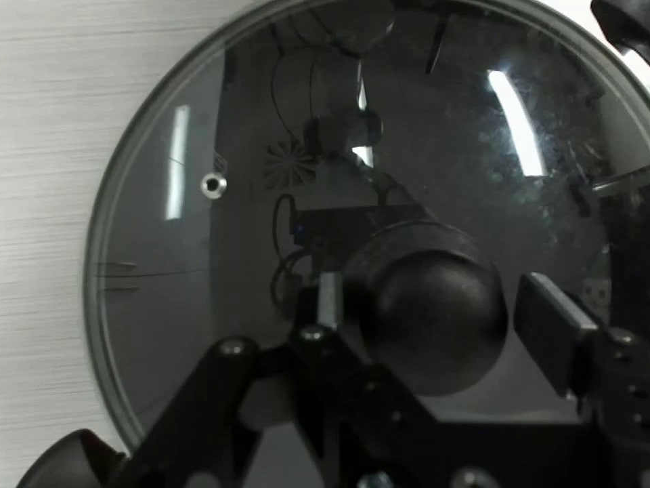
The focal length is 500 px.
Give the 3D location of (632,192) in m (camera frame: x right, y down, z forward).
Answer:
(0.124, -0.021, 0.196)

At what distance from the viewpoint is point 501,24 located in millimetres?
192

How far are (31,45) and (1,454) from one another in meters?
0.262

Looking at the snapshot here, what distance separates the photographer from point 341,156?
197 mm

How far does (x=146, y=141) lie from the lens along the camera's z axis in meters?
0.197

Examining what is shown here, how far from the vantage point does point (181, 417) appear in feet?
0.307

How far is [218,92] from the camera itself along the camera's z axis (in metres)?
0.194

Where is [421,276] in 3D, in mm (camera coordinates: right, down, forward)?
(31, 10, 157)

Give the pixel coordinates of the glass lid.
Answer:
(432, 183)

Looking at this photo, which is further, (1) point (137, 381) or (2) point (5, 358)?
(2) point (5, 358)

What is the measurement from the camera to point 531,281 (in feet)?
0.514

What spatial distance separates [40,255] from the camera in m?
0.321

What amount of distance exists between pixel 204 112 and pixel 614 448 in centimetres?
17.1

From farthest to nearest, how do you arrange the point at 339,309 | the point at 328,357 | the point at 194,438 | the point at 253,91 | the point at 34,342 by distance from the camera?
the point at 34,342
the point at 253,91
the point at 339,309
the point at 328,357
the point at 194,438

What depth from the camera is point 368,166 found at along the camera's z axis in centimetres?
19.7

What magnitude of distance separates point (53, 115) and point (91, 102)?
0.079ft

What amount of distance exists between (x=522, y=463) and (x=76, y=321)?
310mm

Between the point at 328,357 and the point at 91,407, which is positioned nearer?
the point at 328,357
